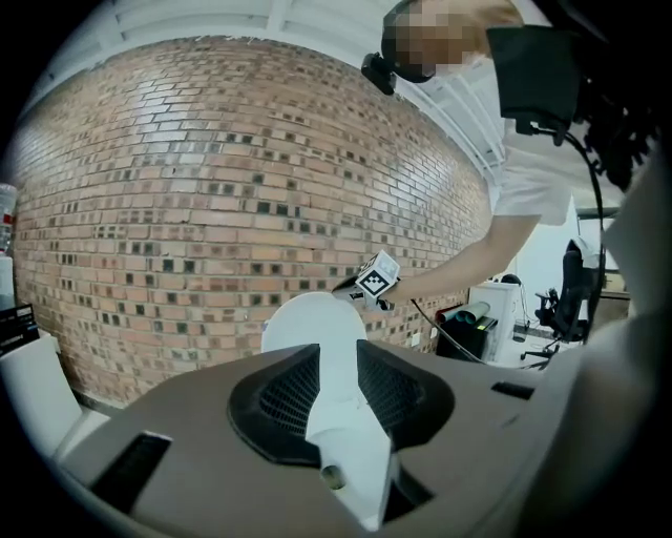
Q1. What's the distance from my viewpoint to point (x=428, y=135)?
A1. Roughly 1114 millimetres from the viewpoint.

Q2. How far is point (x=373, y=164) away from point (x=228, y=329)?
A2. About 1087 millimetres apart.

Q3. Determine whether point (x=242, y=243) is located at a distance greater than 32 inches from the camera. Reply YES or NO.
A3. NO.

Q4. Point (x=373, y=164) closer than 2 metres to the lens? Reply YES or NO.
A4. YES.

